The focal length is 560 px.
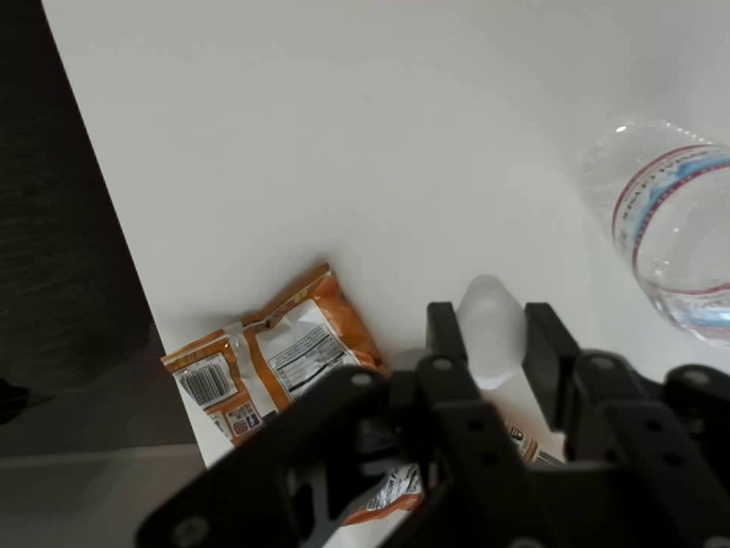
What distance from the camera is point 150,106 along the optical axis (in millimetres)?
342

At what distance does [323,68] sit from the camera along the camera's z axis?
0.316 meters

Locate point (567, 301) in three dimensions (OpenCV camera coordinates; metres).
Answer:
(0.125, 0.017, 0.339)

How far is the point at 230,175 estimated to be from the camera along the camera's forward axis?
34.6 cm

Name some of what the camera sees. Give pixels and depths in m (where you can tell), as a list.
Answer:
- open water bottle (718, 240)
- small white cap (492, 331): 0.164 m

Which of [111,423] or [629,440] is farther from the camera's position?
[111,423]

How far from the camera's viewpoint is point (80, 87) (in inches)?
13.59

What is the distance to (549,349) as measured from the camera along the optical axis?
0.139m

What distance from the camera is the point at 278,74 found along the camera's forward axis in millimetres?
322

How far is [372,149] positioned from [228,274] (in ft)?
0.410

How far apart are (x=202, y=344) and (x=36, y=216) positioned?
0.482 m

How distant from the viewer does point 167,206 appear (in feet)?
1.183

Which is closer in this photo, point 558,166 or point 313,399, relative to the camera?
point 313,399

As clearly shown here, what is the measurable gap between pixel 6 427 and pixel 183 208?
1.409 m

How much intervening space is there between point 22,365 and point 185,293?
555 mm

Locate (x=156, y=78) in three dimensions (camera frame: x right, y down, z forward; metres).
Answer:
(-0.123, -0.116, 0.337)

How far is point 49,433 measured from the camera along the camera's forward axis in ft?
4.682

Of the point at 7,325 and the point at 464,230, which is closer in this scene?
the point at 464,230
